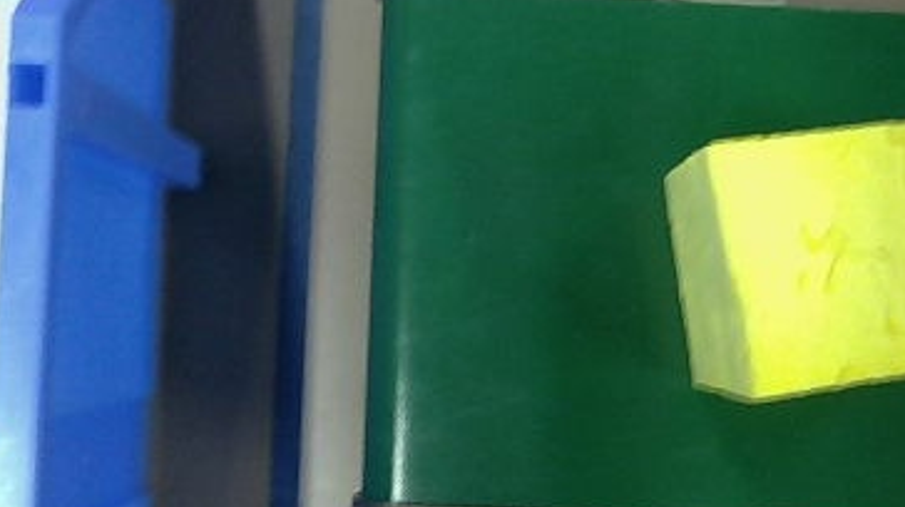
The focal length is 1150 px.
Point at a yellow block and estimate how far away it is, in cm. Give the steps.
Location: (831, 262)
Edge pixels: (808, 131), (840, 387)
Apparent span = √((840 - 808)² + (387 - 131)²) = 258 px
True span ≈ 6.4 cm
Depth = focal length · true span / apparent span = 1150 · 6.4 / 258 = 28.5 cm
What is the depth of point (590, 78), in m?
0.330
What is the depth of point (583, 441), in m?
0.325
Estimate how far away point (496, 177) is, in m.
0.328
